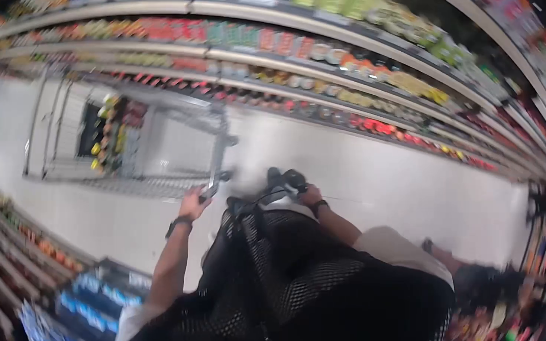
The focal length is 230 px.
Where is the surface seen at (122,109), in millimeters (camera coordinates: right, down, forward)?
(-684, -264, 857)

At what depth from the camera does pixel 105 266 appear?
1.288 m

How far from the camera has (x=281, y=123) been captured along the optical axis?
1.487 meters

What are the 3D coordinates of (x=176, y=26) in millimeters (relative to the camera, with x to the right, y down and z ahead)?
(-328, -495, 627)

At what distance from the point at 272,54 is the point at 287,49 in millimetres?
69

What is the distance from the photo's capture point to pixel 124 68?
1.056 meters

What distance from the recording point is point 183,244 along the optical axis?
538 mm

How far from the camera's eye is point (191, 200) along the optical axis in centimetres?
69.4

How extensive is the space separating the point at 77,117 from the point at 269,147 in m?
1.189

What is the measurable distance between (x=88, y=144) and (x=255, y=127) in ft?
3.333

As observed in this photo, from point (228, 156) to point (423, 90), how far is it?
125.0 centimetres

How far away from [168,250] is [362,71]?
876 mm

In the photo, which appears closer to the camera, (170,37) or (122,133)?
(170,37)

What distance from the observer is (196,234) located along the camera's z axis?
4.657 feet

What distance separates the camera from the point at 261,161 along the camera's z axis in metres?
1.591

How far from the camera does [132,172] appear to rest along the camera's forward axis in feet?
3.338

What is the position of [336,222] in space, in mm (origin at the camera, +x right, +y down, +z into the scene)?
(168, 137, 576)

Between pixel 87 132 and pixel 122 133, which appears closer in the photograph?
pixel 87 132

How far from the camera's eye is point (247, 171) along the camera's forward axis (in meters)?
1.594

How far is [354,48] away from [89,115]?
43.48 inches
